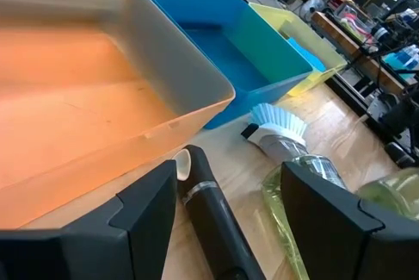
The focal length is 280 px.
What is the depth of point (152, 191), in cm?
7.7
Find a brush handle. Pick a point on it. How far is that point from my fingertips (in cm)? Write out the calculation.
Where the fingertips would meet: pixel (234, 176), depth ≈ 11.0 cm
Brush handle: pixel (215, 220), depth ≈ 20.0 cm
Ahead = object depth - fingertip depth = 20.0 - 11.0 = 9.0 cm
Right of the fingertips ≈ -0.5 cm
Down from the fingertips ≈ 4.7 cm
Distance = √(ahead² + right² + down²) = √(9.0² + (-0.5)² + 4.7²) = 10.2 cm
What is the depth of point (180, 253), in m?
0.20
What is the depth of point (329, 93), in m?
0.65
